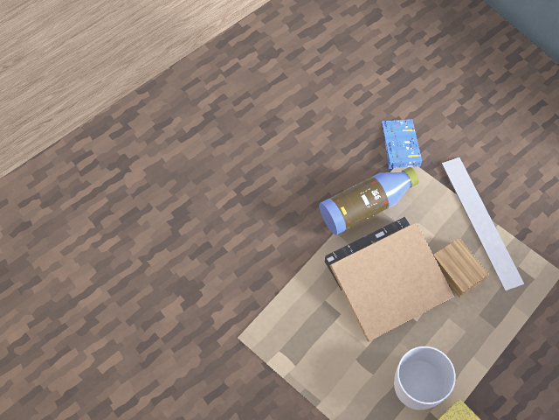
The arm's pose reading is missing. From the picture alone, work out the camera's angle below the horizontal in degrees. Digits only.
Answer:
66
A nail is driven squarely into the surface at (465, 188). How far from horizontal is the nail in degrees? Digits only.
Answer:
90
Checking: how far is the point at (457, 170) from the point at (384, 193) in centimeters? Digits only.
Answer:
14.7
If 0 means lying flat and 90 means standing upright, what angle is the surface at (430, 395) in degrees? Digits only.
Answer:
0
